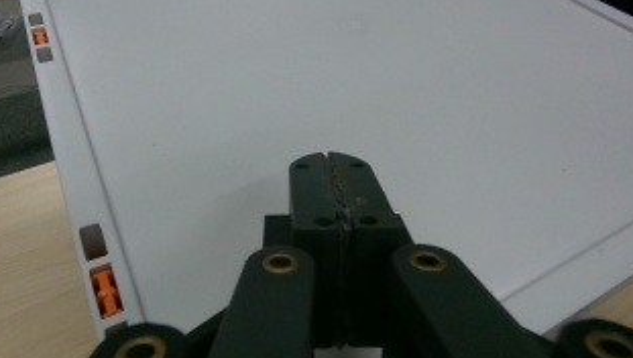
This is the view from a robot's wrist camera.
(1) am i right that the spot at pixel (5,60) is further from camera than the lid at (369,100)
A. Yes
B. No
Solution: A
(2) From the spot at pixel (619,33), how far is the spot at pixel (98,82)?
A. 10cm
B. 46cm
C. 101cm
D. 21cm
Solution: D
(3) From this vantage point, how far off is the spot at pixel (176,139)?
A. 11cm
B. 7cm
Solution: A
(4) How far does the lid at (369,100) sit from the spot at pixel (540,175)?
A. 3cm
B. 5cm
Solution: B
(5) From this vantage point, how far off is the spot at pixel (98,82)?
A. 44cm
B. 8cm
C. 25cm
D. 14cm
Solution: D
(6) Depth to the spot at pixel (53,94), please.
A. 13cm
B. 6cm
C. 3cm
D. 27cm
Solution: A
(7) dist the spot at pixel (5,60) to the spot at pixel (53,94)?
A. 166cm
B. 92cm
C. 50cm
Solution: A
